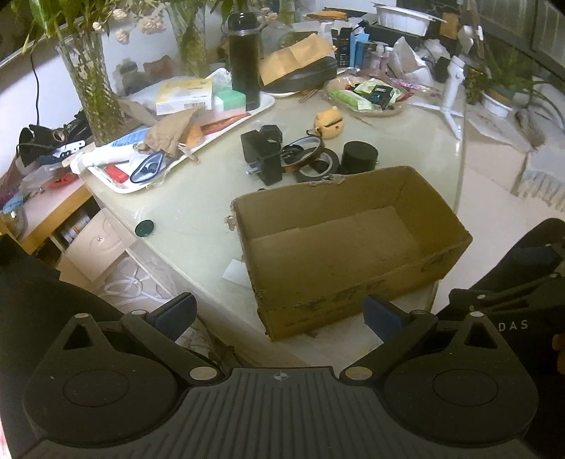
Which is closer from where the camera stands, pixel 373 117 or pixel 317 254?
pixel 317 254

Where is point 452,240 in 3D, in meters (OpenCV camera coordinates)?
(0.195, 0.005, 0.252)

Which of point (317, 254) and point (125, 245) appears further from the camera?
point (125, 245)

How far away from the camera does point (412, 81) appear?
26.03 inches

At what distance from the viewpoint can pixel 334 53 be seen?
0.741 metres

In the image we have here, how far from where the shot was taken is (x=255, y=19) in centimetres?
40.9

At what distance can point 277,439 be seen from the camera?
0.131 ft

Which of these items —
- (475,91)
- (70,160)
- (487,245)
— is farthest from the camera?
(475,91)

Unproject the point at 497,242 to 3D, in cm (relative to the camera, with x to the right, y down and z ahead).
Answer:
(100.8, 3.4, 91.2)

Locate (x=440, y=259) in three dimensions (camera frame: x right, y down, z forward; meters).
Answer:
(0.158, 0.024, 0.224)

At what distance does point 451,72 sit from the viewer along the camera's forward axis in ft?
1.555

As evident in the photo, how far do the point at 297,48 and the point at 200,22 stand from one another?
26.2cm

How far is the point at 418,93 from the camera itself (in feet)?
2.156

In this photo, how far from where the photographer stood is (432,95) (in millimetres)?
646

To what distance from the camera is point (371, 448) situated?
0.116 ft

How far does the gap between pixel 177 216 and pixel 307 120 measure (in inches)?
13.78

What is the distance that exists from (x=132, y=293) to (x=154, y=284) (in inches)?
3.46

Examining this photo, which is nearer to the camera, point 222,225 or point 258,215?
point 258,215

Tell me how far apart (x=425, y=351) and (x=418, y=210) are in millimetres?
272

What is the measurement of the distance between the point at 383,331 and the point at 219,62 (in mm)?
1148

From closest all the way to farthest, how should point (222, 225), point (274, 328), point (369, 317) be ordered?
point (369, 317) < point (274, 328) < point (222, 225)

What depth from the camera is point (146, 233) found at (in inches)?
13.30

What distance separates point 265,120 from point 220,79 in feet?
0.498
